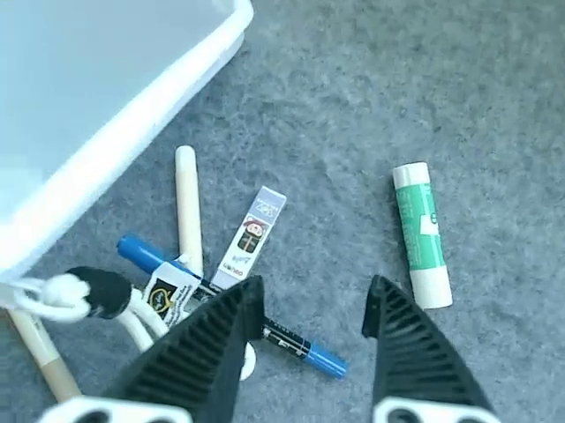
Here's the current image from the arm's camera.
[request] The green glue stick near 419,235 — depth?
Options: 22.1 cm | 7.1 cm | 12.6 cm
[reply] 22.1 cm
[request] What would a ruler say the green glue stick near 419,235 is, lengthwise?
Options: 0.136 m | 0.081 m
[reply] 0.081 m
